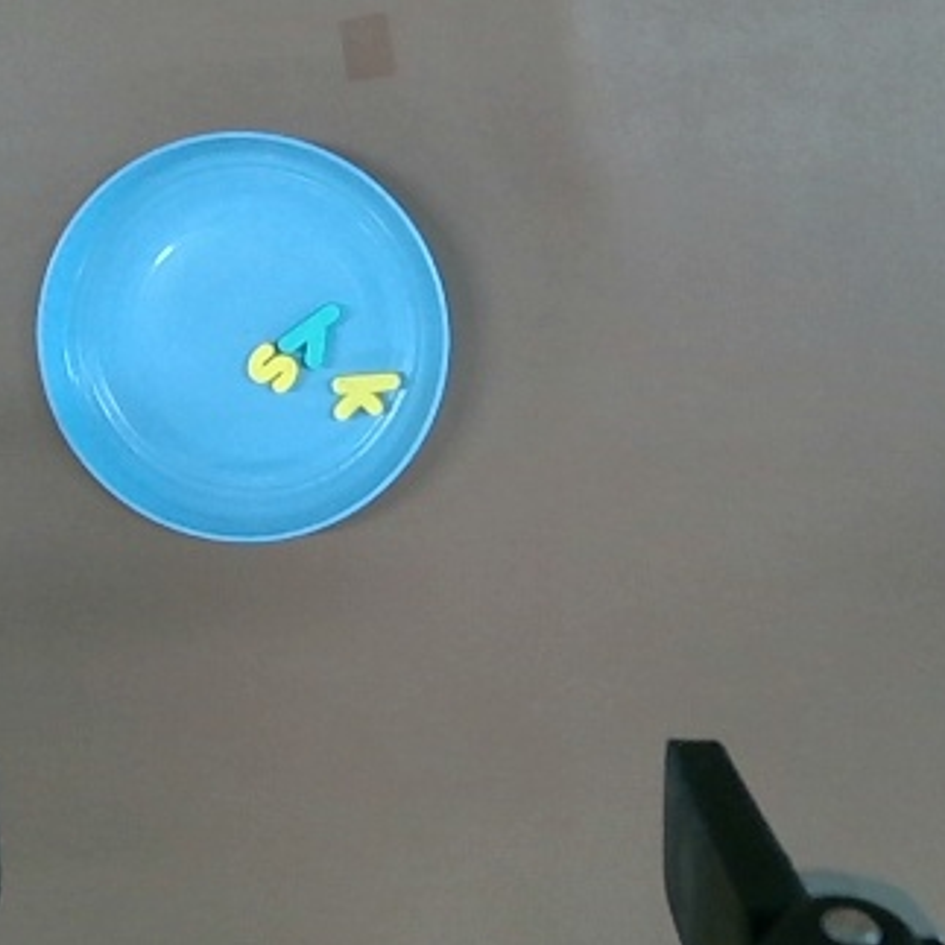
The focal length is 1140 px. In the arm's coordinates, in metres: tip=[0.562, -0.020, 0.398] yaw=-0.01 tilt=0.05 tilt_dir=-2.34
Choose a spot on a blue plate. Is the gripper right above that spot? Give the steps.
Blue plate: pixel (217, 238)
Going straight down, the gripper lands at: (413, 366)
Offset right in the image ~ -0.095 m
Offset up in the image ~ 0.064 m
Image right, in the arm's axes = (cos(yaw), sin(yaw)) = (cos(-0.01), sin(-0.01)) = (1.000, -0.010)
Image up, in the arm's axes = (-sin(yaw), cos(yaw)) = (0.010, 1.000)
Move = offset right * image right + offset up * image up = -0.095 * (1.000, -0.010) + 0.064 * (0.010, 1.000) = (-0.094, 0.065) m
New position = tip + move = (0.562, -0.020) + (-0.094, 0.065) = (0.468, 0.045) m
Distance to move = sqrt((-0.094)**2 + 0.065**2) = 0.114 m
Lined up (within 0.02 m)? 0.114 >= 0.02, so no
